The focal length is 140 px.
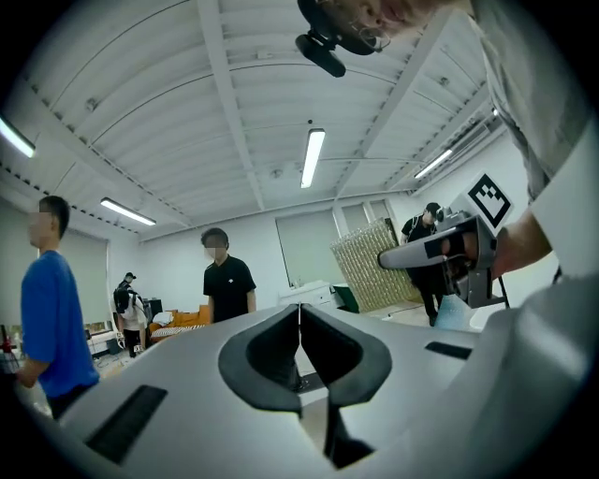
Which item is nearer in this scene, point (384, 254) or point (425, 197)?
point (384, 254)

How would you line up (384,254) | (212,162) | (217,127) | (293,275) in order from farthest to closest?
(293,275), (212,162), (217,127), (384,254)

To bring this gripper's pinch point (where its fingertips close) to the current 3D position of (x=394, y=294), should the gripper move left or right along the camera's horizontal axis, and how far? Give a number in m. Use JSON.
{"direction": "right", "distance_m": 0.119}

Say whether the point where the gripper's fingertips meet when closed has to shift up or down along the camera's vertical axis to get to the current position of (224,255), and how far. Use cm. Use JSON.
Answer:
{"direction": "down", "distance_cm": 10.4}

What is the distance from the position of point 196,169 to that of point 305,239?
274.1 cm

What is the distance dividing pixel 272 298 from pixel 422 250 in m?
3.322

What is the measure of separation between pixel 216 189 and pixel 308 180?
1694mm

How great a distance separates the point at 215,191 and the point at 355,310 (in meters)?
3.748

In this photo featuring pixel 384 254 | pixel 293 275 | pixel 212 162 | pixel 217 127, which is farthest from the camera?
pixel 293 275

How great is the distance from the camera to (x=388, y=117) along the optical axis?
135.9 cm

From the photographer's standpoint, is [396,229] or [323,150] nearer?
[323,150]

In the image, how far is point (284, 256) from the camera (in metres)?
3.387

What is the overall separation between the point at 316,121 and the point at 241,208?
8.132 feet

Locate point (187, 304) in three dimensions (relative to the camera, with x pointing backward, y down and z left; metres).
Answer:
(-2.719, 1.650, 2.695)

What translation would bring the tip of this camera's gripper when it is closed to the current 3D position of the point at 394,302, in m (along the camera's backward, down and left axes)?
(-0.048, 0.035, -0.120)

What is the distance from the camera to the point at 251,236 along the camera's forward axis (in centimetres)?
333.0

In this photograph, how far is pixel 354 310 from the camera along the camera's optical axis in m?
2.795

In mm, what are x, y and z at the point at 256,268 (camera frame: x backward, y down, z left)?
(-3171, 728, 971)

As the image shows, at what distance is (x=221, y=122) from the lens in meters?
1.212

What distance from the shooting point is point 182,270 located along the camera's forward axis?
2.880 meters

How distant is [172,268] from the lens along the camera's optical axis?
2844 millimetres

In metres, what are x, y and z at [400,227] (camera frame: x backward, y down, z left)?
(-3.870, -0.282, -3.171)

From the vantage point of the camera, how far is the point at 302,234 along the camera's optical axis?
11.826ft

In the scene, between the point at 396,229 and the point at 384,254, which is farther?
the point at 396,229

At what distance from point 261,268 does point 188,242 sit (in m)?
2.023

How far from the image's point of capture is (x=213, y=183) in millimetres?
2181

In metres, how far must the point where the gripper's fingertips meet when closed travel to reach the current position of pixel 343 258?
0.106
